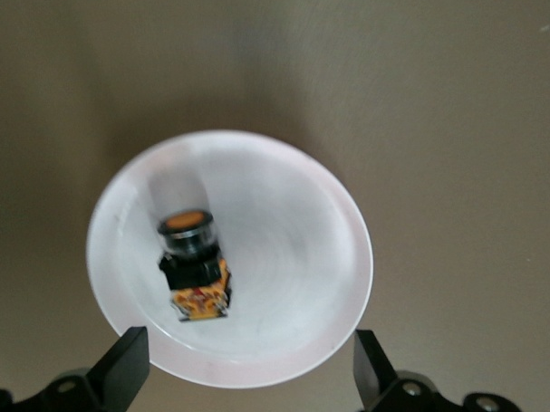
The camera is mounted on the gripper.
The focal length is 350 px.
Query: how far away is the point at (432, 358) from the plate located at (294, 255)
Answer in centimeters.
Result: about 14.0 cm
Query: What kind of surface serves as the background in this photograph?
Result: A plain, brownish-beige surface
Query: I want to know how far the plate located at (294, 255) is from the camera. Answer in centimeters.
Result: about 23.7 cm
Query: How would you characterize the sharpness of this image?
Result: The image is noticeably blurry, particularly around the small object.
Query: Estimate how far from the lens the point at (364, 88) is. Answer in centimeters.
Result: about 20.8 cm
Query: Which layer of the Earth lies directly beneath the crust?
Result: The mantle
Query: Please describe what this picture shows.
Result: A small black and orange object with a round orange top rests on a round white plate, with two dark gripper fingers visible at the lower edge of the view.
